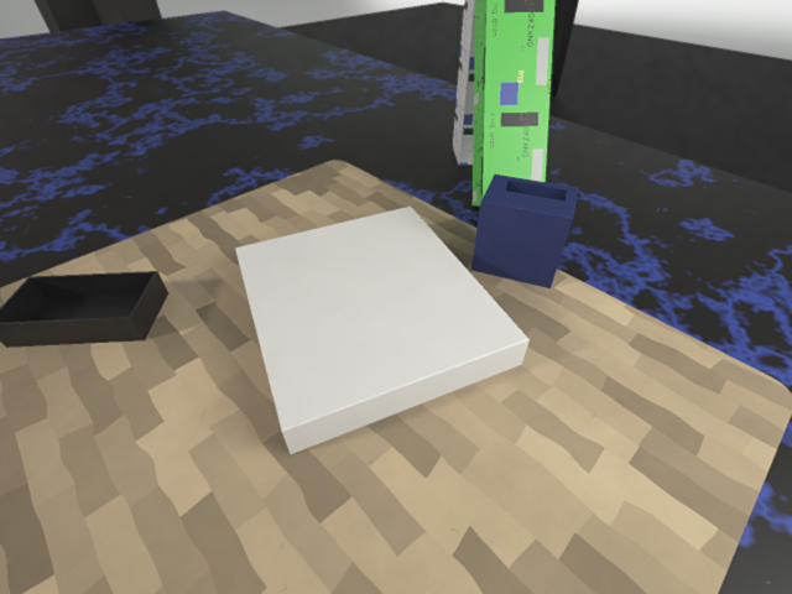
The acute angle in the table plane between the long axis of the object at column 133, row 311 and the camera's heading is 87 deg.
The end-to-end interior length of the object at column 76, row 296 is 0.095 m.
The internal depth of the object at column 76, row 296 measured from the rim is 0.022 m.
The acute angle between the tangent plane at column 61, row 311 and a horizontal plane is 0 deg.
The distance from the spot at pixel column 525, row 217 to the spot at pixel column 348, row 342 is 0.160 m.
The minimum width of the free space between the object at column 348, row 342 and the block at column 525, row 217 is 0.022 m.
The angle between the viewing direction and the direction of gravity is 47 deg.
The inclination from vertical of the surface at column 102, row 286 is 0 deg.
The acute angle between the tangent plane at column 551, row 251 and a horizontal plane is 90 deg.
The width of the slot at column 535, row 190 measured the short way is 0.018 m.
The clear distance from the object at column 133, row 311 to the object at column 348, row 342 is 0.060 m.
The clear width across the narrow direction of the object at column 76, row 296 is 0.048 m.
